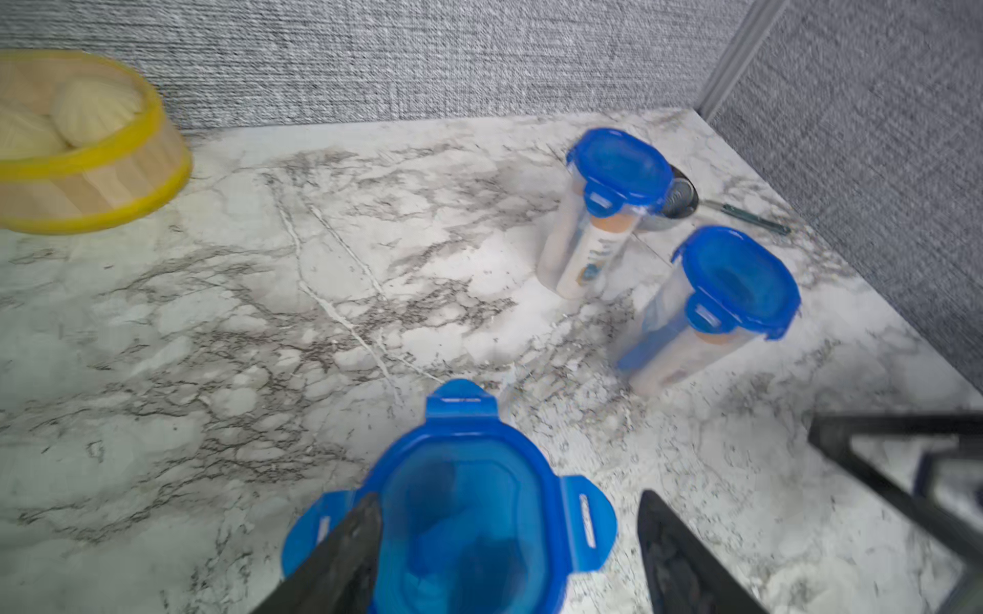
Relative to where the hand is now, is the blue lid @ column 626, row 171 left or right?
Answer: I'd say right.
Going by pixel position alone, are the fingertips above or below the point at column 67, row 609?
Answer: In the picture, the fingertips are above the point at column 67, row 609.
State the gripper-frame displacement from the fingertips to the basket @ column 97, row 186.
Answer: Roughly 33.6 cm left, 4.7 cm up and 23.7 cm forward.
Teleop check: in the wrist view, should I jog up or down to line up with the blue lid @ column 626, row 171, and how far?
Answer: Moving 5.8 cm up aligns it.
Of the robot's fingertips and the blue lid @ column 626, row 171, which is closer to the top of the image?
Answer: The blue lid @ column 626, row 171 is closer to the top edge than the robot's fingertips.
